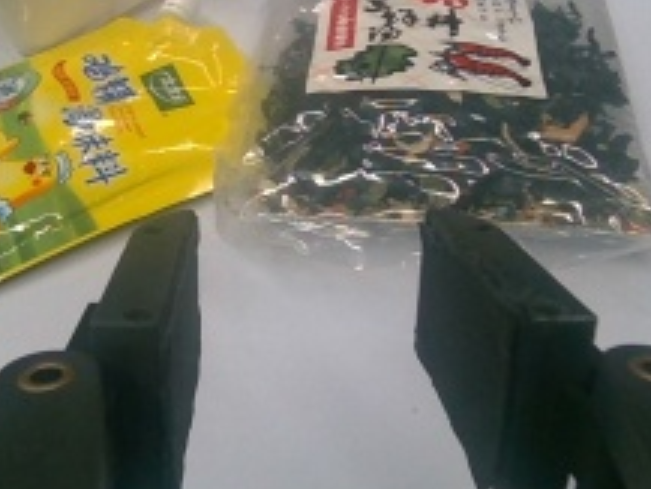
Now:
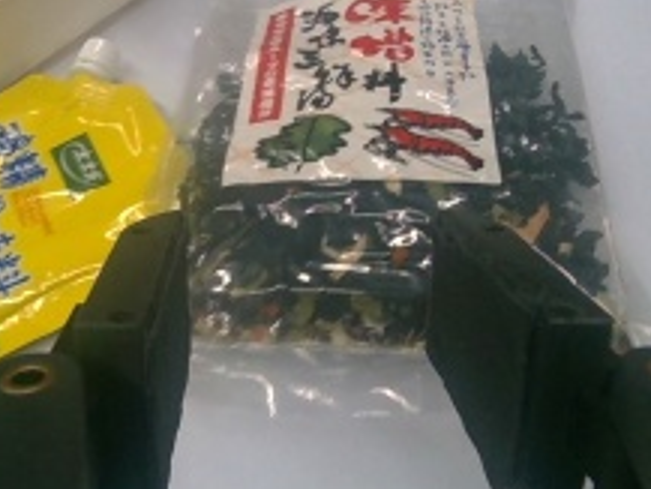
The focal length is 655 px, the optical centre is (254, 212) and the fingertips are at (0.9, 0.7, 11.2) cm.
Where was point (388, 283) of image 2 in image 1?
[452, 169]
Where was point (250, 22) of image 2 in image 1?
out of view
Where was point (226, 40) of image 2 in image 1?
out of view
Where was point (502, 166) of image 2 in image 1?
[547, 86]
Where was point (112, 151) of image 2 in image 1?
[194, 80]
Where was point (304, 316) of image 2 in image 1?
[377, 196]
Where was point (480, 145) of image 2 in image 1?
[528, 70]
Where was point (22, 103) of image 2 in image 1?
[113, 39]
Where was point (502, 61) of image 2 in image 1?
[544, 13]
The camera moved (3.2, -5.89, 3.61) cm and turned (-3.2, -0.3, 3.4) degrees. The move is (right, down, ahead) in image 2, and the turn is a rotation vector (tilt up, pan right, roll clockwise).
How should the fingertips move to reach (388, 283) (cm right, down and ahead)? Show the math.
Match in image 1: (452, 169)
Lens distortion: small
Corrected for the turn = (452, 169) rotated by (3.2, 0.3, -3.4) degrees = (453, 120)
Disparity in y = 120 - 283 = -163 px
Pixels from centre = 120 - 212 = -92 px
Depth = (focal length · move down - pixels from centre · move ahead) / disparity = (655 · (-5.89) - (-92) · 3.61) / (-163) = (-3857.95 - (-332.12)) / (-163) = -3525.83 / (-163) = 21.6 cm
Right of the camera = (x - centre x) · depth / focal length = (388 - 254) · 21.6 / 655 = 4.4 cm
Down from the camera = (y - centre y) · depth / focal length = (283 - 212) · 21.6 / 655 = 2.3 cm
Offset = (right, down, depth) - fingertips = (4.4, 2.3, 21.6) - (0.9, 0.7, 11.2) = (3.5, 1.6, 10.4) cm
Would the fingertips close on that exact spot? no
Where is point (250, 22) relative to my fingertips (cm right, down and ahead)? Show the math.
Match in image 1: out of view, so can't triangulate
Estimated depth ≈ 31.8 cm
Right of the camera = (x - centre x) · depth / focal length = (250 - 254) · 31.8 / 655 = -0.2 cm
Down from the camera = (y - centre y) · depth / focal length = (22 - 212) · 31.8 / 655 = -9.2 cm
Offset = (right, down, depth) - fingertips = (-0.2, -9.2, 31.8) - (0.9, 0.7, 11.2) = (-1.1, -9.9, 20.6) cm
Would the fingertips close on that exact spot? no
